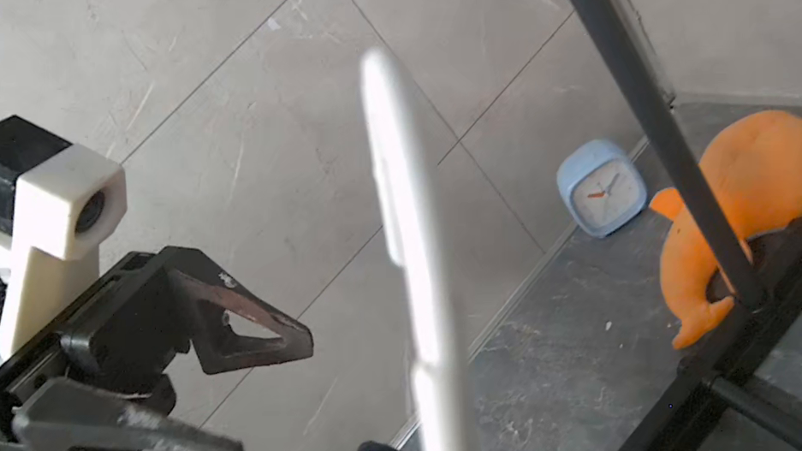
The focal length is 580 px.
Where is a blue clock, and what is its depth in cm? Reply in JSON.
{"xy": [603, 188], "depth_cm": 69.0}
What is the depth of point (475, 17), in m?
0.72
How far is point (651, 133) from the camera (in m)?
0.40
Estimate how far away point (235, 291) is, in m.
0.28
